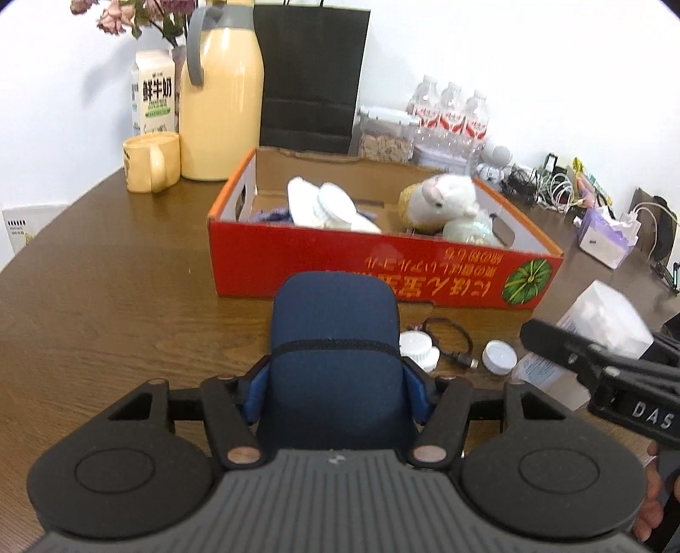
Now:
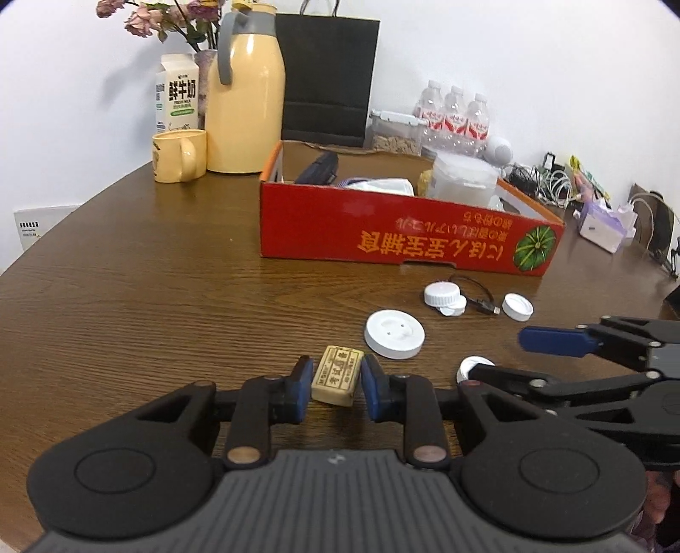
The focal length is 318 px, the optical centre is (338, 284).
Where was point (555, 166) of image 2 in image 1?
[556, 168]
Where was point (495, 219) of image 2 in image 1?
[483, 255]
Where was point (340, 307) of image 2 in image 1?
hidden
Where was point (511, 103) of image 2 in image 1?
[513, 100]
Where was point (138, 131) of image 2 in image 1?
[119, 128]
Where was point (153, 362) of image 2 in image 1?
hidden
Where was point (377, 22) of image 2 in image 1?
[367, 13]
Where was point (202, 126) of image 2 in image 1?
[177, 128]
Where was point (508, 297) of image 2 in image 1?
[489, 346]
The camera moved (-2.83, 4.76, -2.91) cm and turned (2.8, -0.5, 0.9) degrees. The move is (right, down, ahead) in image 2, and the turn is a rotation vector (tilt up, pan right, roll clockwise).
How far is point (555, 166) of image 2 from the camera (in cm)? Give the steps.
Same point in image 1: (556, 168)
Lens distortion: too large to triangulate
Depth by eye ~ 70.3 cm
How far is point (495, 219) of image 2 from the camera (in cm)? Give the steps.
Same point in image 1: (483, 255)
Lens distortion: too large to triangulate
Depth by eye ~ 27.2 cm
